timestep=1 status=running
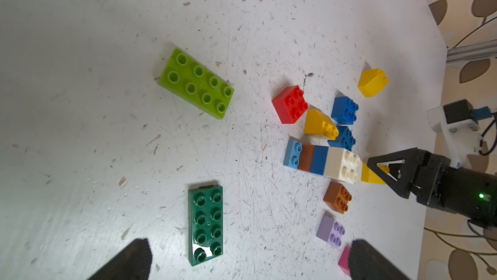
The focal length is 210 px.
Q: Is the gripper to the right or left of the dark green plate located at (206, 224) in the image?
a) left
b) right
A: b) right
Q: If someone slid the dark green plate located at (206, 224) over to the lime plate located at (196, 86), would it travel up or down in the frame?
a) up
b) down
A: a) up
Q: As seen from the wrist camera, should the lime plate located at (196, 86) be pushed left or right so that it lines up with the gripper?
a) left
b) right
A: b) right
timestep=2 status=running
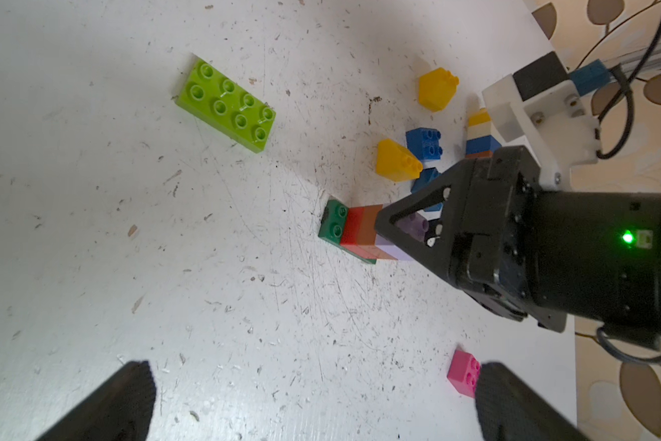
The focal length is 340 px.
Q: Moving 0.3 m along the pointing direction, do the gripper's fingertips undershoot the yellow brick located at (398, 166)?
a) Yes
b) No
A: b) No
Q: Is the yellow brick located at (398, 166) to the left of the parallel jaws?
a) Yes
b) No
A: b) No
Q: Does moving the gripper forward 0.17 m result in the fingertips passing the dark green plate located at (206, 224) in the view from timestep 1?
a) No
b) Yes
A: b) Yes
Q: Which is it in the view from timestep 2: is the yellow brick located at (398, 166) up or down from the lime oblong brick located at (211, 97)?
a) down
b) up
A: a) down
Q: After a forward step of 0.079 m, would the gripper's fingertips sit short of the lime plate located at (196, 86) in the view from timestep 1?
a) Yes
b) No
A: a) Yes
